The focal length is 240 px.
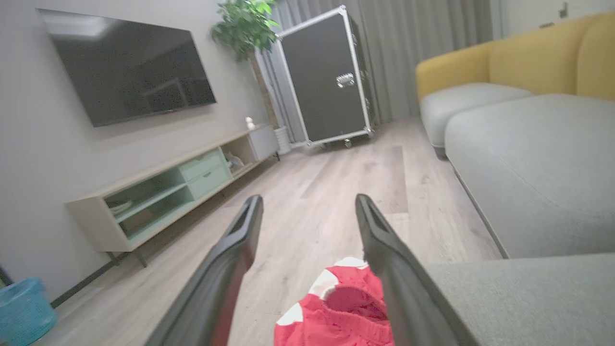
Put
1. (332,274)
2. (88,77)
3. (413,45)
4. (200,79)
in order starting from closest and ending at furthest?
(332,274)
(88,77)
(200,79)
(413,45)

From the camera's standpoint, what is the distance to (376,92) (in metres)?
3.32

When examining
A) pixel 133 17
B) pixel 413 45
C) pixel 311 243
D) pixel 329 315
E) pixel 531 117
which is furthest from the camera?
pixel 413 45

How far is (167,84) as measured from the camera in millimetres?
1984

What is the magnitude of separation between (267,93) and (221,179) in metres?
1.61

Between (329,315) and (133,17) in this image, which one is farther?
(133,17)

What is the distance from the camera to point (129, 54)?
1.72 meters

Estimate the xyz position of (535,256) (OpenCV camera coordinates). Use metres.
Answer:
(0.493, 0.159, 0.486)

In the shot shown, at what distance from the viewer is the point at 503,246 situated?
2.085 feet

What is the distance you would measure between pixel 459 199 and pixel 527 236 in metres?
0.68

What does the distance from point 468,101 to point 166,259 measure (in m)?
2.12

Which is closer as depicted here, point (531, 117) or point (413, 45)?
point (531, 117)

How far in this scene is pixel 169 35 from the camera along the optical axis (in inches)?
80.93

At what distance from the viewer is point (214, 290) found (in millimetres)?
63

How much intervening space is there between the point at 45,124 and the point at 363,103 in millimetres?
2413

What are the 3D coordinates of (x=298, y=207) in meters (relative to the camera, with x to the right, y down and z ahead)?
(-0.065, 0.163, 1.605)

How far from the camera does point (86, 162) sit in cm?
147.6

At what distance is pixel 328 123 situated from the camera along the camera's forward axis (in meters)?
2.56

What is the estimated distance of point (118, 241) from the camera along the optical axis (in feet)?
4.37

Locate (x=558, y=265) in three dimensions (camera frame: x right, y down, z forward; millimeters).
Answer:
(343, 112, 303)

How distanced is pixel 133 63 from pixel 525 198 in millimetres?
2396

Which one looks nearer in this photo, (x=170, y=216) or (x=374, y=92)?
(x=170, y=216)

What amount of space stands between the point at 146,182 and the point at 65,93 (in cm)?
73.4
